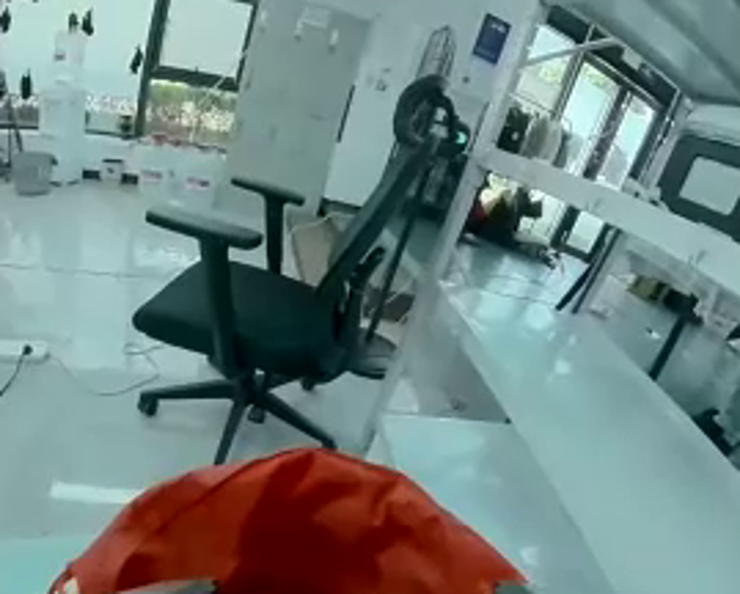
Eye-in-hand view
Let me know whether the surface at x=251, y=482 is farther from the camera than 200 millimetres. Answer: no
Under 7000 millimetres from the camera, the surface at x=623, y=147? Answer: yes
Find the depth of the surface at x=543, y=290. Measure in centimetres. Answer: about 347.7 centimetres
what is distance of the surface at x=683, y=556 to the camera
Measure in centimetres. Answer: about 44.3 centimetres
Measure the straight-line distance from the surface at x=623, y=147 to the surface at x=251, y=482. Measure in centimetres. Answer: about 576.4 centimetres
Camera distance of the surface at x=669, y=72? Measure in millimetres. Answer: about 932 millimetres
